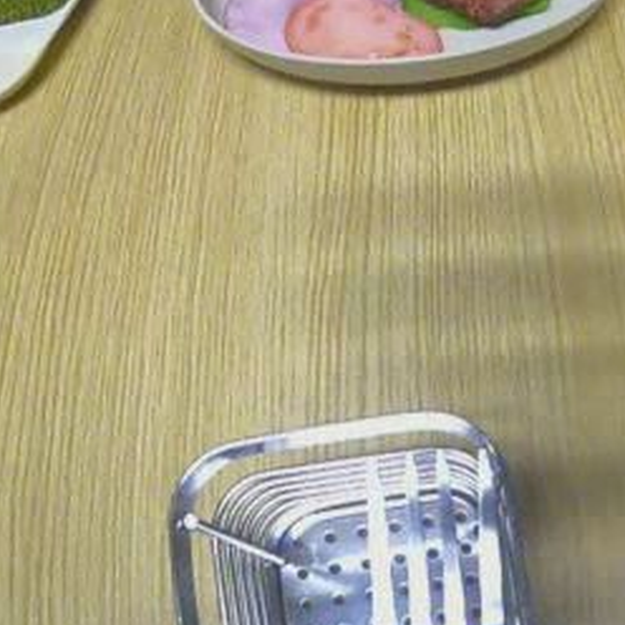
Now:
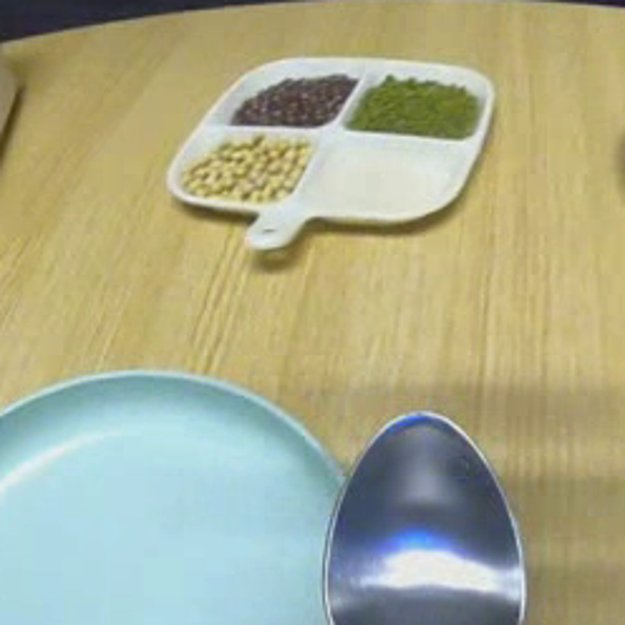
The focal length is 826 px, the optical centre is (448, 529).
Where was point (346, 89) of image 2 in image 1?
out of view
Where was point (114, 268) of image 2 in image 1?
out of view
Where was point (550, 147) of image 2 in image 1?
out of view
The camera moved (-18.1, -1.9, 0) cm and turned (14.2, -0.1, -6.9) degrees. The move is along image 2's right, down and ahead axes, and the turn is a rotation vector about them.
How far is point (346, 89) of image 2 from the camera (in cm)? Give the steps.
Match in image 1: out of view, so can't triangulate
Depth ≈ 42.2 cm
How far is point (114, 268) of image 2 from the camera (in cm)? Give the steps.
Match in image 1: out of view, so can't triangulate
Depth ≈ 37.7 cm
